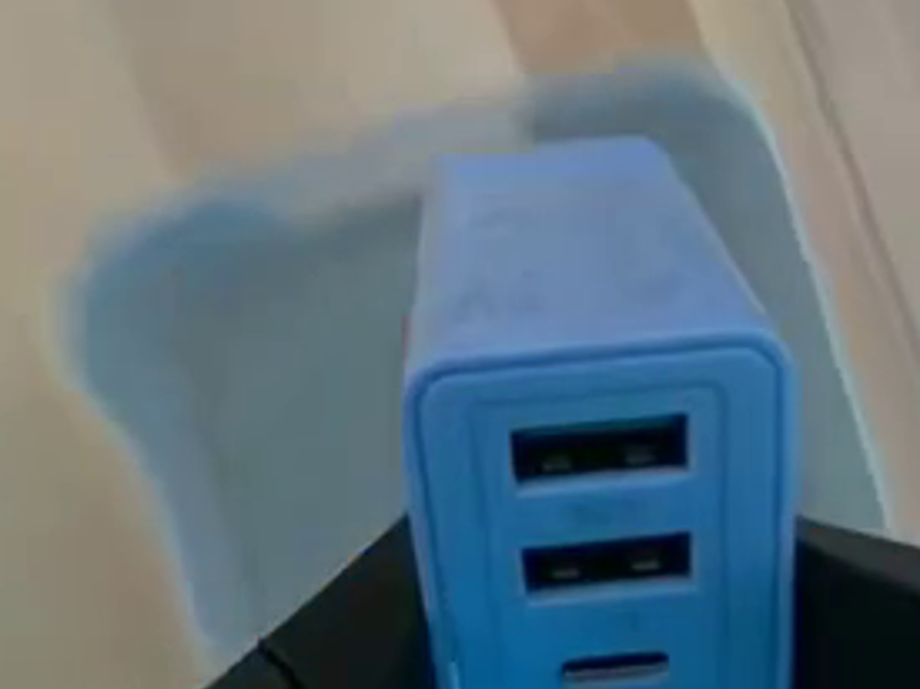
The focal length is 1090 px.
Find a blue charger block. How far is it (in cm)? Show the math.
Pixel: (593, 466)
Edge pixels: (408, 494), (792, 480)
Size in the image = sqrt((792 - 408)**2 + (494 - 480)**2) = 384 px
Actual size ~ 2.7 cm
Depth = focal length * actual size / size in the image = 1090 * 2.7 / 384 = 7.7 cm
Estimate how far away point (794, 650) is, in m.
0.088
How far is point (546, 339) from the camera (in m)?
0.074
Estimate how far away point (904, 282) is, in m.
0.286
